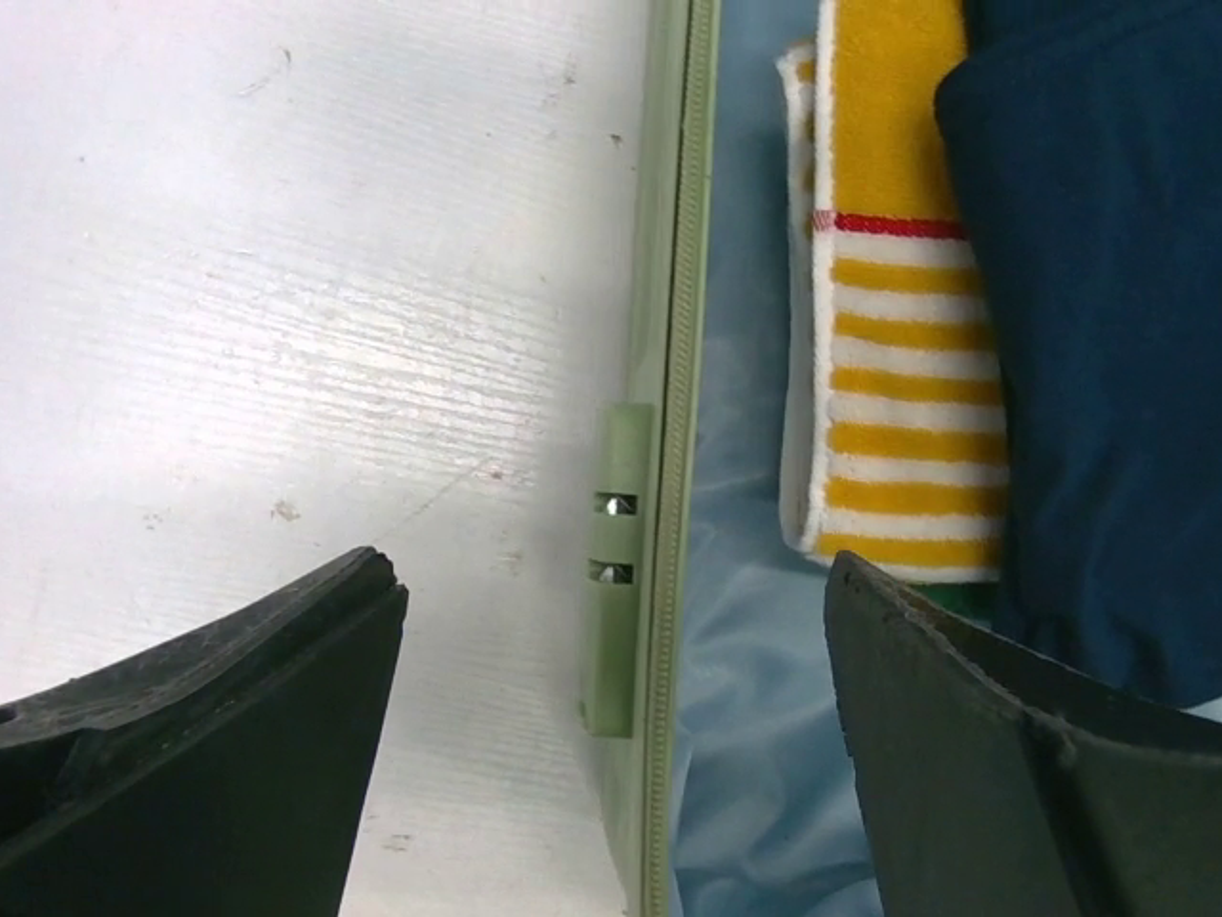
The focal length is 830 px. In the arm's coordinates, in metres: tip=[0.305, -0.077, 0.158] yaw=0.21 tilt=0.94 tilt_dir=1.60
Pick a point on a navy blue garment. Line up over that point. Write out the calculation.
Navy blue garment: pixel (1196, 142)
Going straight down, the gripper lands at: (524, 530)
Error right in the image ≈ 0.166 m
Error up in the image ≈ 0.106 m
Image right, in the arm's axes = (cos(yaw), sin(yaw)) = (cos(0.21), sin(0.21)) = (0.978, 0.208)
Image up, in the arm's axes = (-sin(yaw), cos(yaw)) = (-0.208, 0.978)
Move = error right × image right + error up × image up = 0.166 × (0.978, 0.208) + 0.106 × (-0.208, 0.978) = (0.140, 0.138) m
Target = tip + move = (0.305, -0.077) + (0.140, 0.138) = (0.445, 0.061) m
Length of the move = √(0.140² + 0.138²) = 0.197 m
Already lined up (within 0.02 m)? 0.197 ≥ 0.02, so no
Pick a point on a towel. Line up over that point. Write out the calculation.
Towel: pixel (892, 476)
Going straight down, the gripper lands at: (524, 530)
Error right in the image ≈ 0.097 m
Error up in the image ≈ 0.017 m
Image right, in the arm's axes = (cos(yaw), sin(yaw)) = (cos(0.21), sin(0.21)) = (0.978, 0.208)
Image up, in the arm's axes = (-sin(yaw), cos(yaw)) = (-0.208, 0.978)
Move = error right × image right + error up × image up = 0.097 × (0.978, 0.208) + 0.017 × (-0.208, 0.978) = (0.091, 0.037) m
Target = tip + move = (0.305, -0.077) + (0.091, 0.037) = (0.396, -0.040) m
Length of the move = √(0.091² + 0.037²) = 0.098 m
Already lined up (within 0.02 m)? 0.098 ≥ 0.02, so no
